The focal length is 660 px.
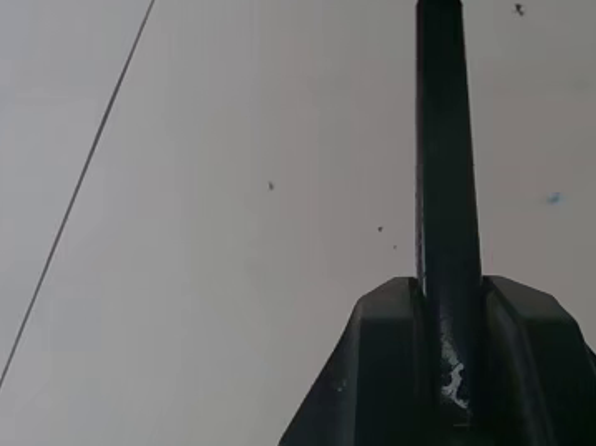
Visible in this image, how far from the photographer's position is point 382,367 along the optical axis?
0.07 metres

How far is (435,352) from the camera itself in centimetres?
8.3

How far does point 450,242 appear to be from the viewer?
9.0cm

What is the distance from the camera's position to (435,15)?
0.357 feet

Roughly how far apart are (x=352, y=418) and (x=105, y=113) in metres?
0.23

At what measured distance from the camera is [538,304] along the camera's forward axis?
0.253 feet

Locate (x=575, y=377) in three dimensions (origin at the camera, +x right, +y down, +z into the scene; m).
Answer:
(0.029, 0.016, 0.065)

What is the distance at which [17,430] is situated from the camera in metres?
0.21

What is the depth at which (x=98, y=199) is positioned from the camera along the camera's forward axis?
0.25m

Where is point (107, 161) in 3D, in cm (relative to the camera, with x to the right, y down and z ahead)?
(-7.1, -2.3, 26.0)

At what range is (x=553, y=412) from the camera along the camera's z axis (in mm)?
62

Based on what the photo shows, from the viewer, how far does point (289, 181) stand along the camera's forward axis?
0.21 meters

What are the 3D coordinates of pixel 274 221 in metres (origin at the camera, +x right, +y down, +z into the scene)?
(-0.007, 0.000, 0.201)

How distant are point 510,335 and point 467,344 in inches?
0.45
